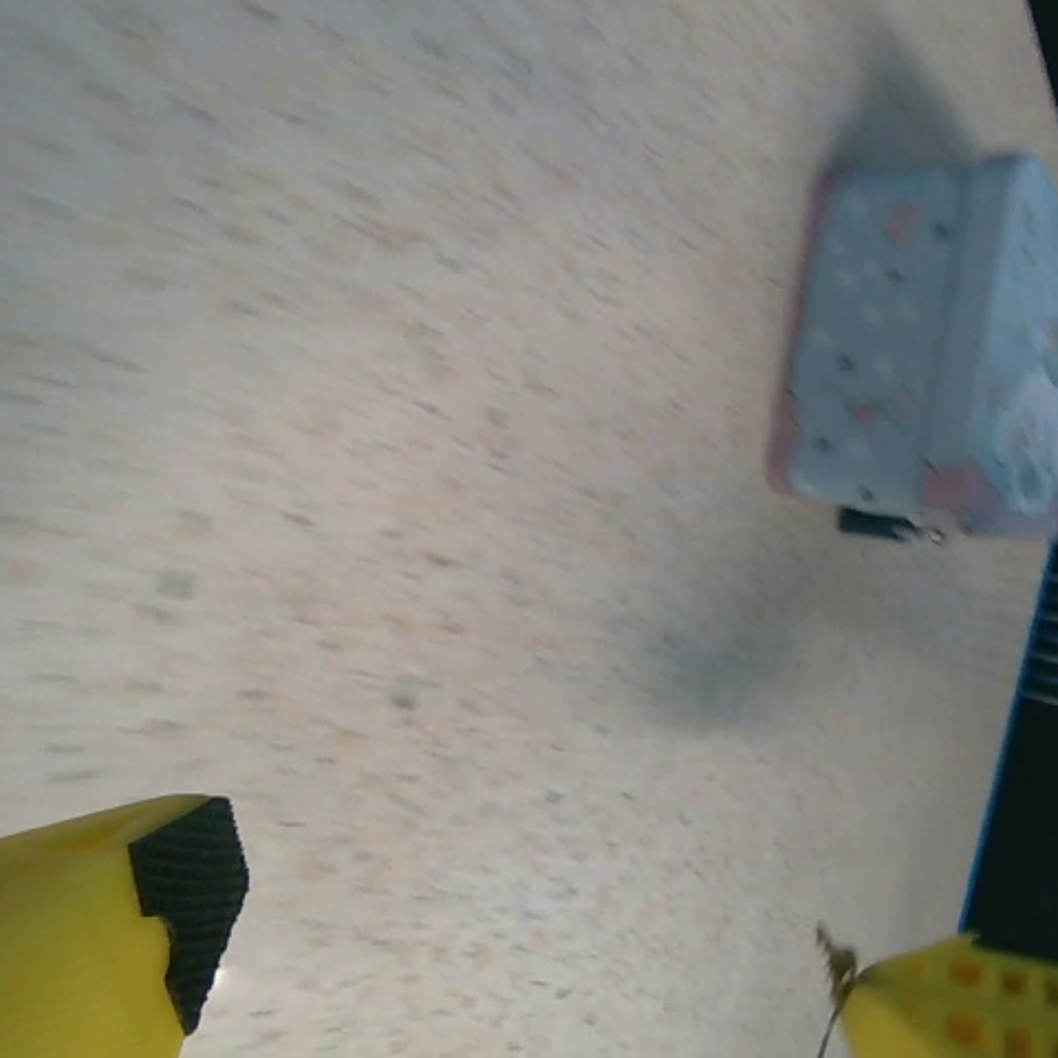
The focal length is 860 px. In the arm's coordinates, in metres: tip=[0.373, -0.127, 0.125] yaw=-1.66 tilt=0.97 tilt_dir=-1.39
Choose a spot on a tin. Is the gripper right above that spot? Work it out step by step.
Tin: pixel (940, 355)
Where the gripper would land: (159, 624)
Offset right in the picture ≈ 0.229 m
Offset up in the picture ≈ 0.041 m
Picture right, in the arm's axes = (cos(yaw), sin(yaw)) = (cos(-1.66), sin(-1.66)) = (-0.089, -0.996)
Picture up, in the arm's axes = (-sin(yaw), cos(yaw)) = (0.996, -0.089)
Move = offset right × picture right + offset up × picture up = 0.229 × (-0.089, -0.996) + 0.041 × (0.996, -0.089) = (0.020, -0.232) m
New position = tip + move = (0.373, -0.127) + (0.020, -0.232) = (0.393, -0.359) m
Distance to move = √(0.020² + (-0.232)²) = 0.233 m
Lined up (within 0.02 m)? 0.233 ≥ 0.02, so no
